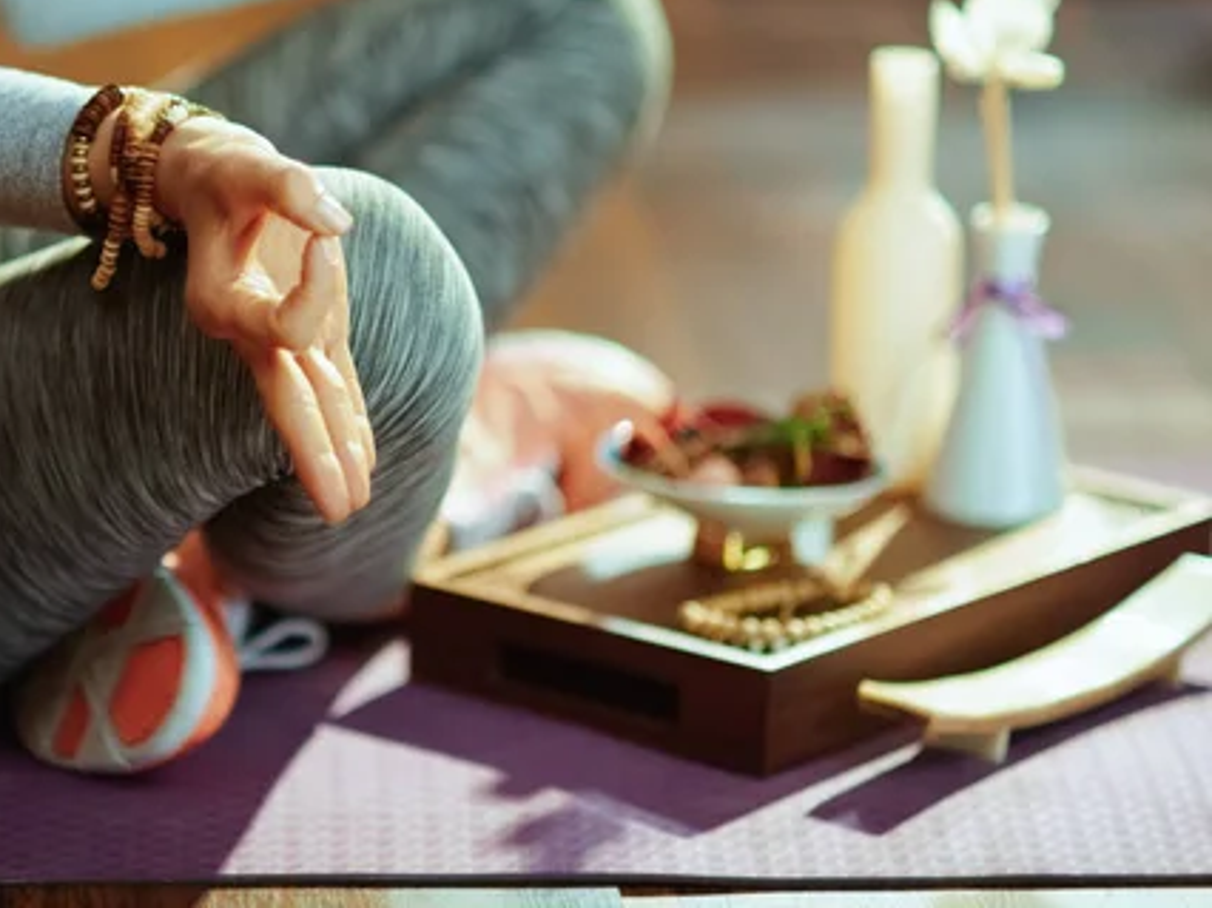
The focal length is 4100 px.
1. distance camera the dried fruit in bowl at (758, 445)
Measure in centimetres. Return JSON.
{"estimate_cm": 194.1}
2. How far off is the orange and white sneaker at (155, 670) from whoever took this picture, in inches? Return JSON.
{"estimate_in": 70.9}
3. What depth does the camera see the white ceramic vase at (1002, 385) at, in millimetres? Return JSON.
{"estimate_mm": 2002}
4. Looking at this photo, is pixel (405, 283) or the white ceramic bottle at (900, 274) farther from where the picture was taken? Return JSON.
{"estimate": "white ceramic bottle at (900, 274)"}
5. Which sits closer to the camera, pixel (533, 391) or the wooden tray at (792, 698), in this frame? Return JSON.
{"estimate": "wooden tray at (792, 698)"}
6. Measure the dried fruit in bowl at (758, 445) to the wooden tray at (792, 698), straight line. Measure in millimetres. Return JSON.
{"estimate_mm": 176}
